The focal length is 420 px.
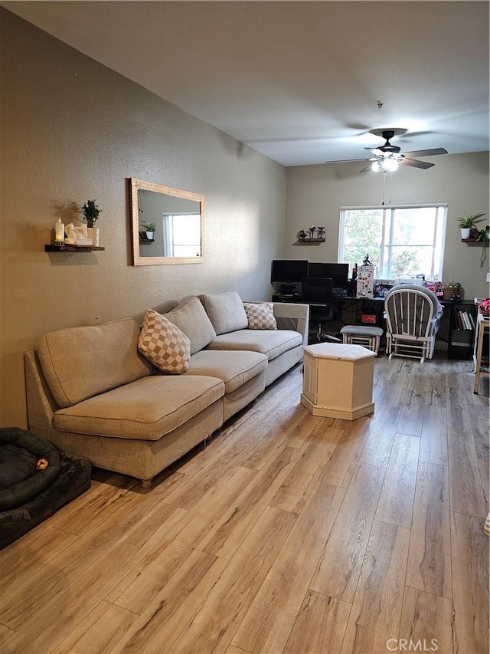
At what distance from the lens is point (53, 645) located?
1.46m

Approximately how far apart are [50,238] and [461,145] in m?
4.87

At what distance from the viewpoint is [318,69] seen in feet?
10.0

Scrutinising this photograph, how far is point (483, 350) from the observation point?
17.9 ft

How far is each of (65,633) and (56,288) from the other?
1939 mm

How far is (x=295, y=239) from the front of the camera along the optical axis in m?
6.77

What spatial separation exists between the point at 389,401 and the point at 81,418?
8.84 feet

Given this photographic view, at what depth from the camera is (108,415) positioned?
2365 millimetres

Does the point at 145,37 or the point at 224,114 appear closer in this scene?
the point at 145,37

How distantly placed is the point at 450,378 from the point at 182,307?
299 centimetres

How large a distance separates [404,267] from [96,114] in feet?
15.3

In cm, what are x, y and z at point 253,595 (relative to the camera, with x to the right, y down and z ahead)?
(3, 106, 168)

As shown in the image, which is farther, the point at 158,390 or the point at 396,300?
the point at 396,300

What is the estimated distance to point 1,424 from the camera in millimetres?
2516

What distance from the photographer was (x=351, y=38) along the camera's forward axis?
103 inches

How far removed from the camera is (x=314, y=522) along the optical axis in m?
2.14

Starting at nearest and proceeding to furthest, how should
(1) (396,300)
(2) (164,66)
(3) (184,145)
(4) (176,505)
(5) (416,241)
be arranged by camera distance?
(4) (176,505), (2) (164,66), (3) (184,145), (1) (396,300), (5) (416,241)

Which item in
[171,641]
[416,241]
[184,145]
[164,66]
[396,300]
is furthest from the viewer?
[416,241]

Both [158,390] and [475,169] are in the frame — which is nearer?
[158,390]

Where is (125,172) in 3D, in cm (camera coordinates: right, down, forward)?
(-94, -121, 334)

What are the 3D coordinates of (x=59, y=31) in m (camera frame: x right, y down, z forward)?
(-1.12, -1.77, 2.56)

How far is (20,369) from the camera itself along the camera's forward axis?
8.42 feet

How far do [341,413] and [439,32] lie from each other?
2.64 metres
